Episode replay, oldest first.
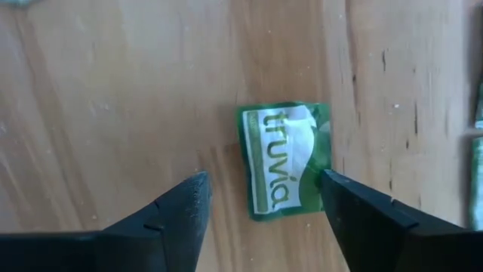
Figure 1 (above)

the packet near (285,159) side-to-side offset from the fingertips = right by 0.2 inches
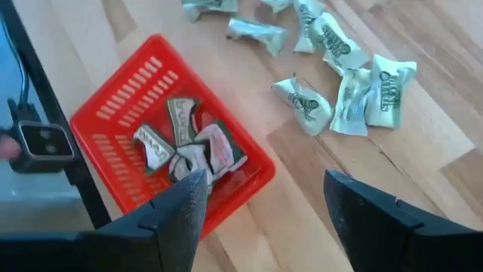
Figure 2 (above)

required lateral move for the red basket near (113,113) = left
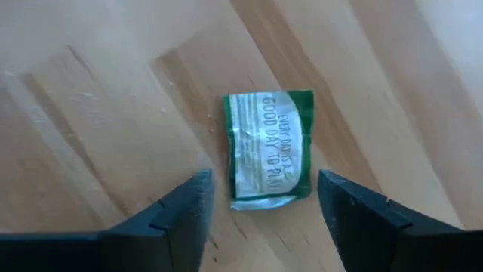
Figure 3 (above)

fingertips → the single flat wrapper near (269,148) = 0.5 inches
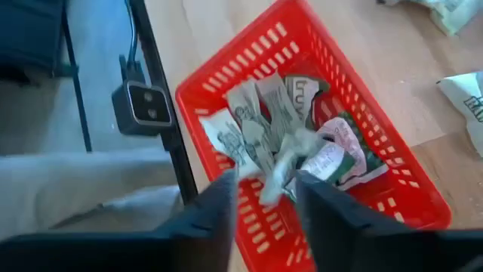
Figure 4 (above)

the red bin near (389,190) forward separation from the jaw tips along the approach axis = 1.8 inches
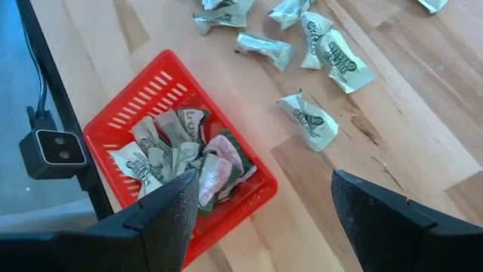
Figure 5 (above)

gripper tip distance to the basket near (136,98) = 6.8 inches
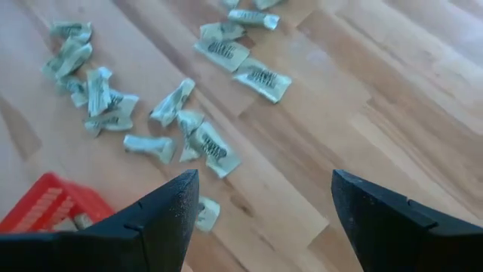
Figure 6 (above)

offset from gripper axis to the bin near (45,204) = left by 8.2 inches; down by 3.5 inches
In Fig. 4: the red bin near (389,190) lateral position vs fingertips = right by 3.4 inches
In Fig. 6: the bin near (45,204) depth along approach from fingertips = 4.1 inches
